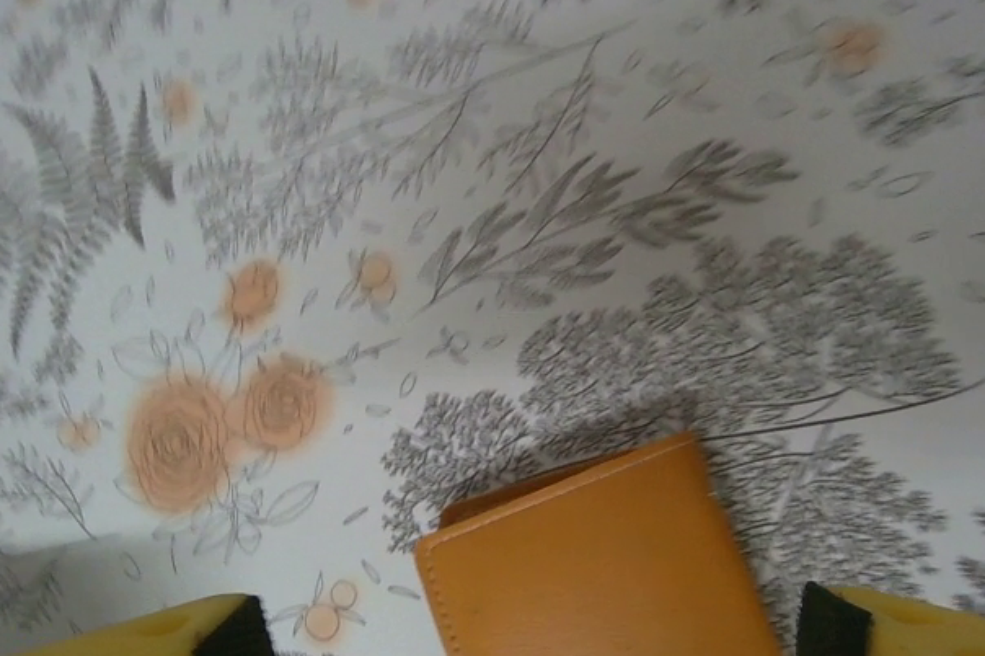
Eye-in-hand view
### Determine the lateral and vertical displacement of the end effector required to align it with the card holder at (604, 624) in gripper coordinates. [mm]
18 millimeters to the right and 45 millimeters down

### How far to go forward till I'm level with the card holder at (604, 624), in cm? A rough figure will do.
4 centimeters

